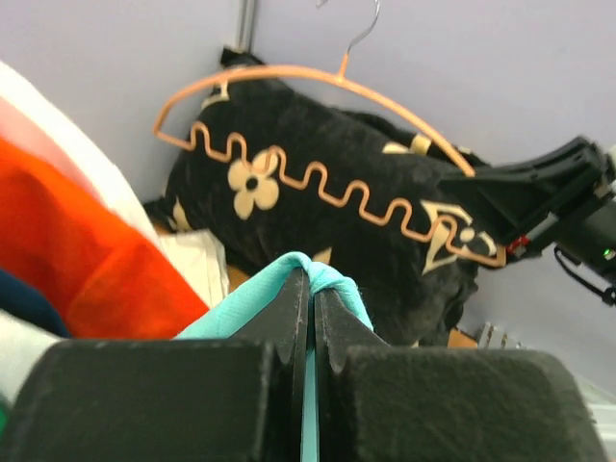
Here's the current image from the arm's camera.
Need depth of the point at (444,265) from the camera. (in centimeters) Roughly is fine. ~55 cm
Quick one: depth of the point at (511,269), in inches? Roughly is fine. ~28 in
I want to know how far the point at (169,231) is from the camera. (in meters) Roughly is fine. ~0.77 m
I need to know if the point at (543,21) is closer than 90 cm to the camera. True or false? true
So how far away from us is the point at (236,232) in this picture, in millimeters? ~666 mm
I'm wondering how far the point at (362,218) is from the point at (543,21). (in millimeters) ~398 mm
